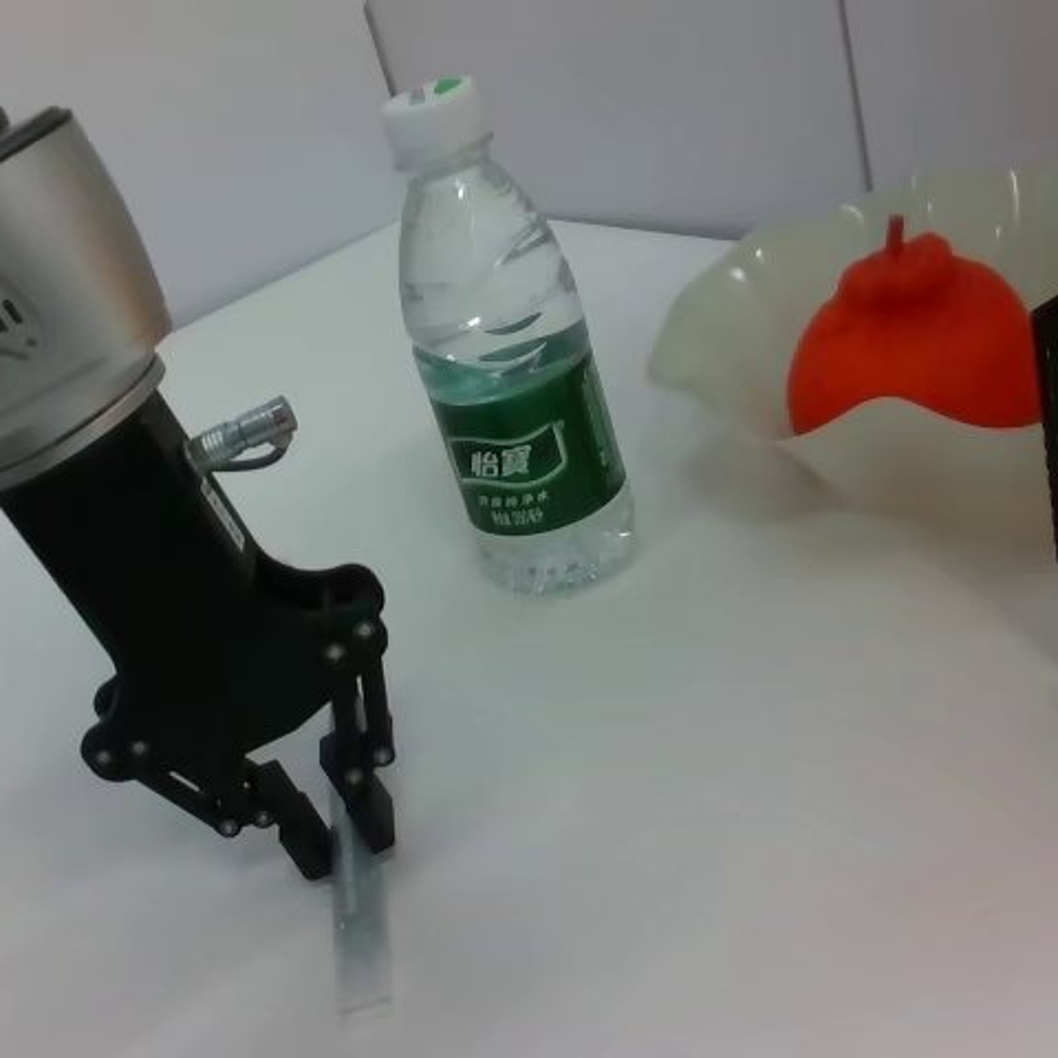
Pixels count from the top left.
1. Estimate the actual length of the bottle. Tell me briefly.
178 mm or so.
2. Looking at this photo, what's the depth of the bottle? Tell me briefly.
I'd estimate 438 mm.
3. Does the bottle stretch wider than 39 mm?
Yes.
